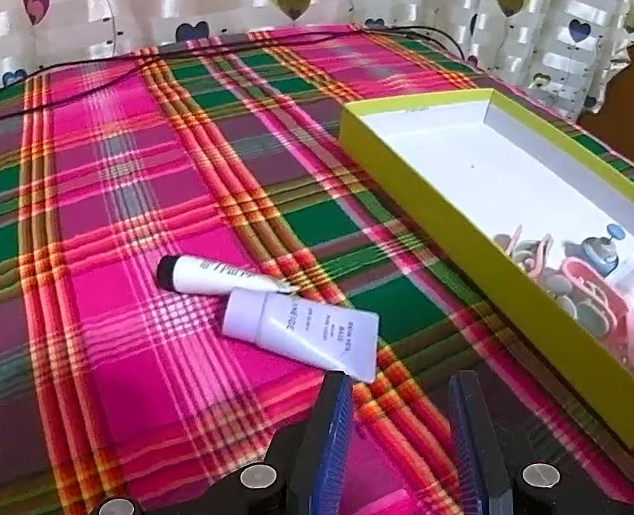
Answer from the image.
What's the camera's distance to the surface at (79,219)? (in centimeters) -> The depth is 27.5 cm.
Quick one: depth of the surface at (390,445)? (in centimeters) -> About 18.1 cm from the camera.
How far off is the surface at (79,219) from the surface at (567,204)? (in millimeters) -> Roughly 333 mm.
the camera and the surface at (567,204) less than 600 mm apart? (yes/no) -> yes
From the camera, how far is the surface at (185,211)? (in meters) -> The surface at (185,211) sits about 0.285 m away.
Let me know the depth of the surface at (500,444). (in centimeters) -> Roughly 8.4 cm from the viewpoint.
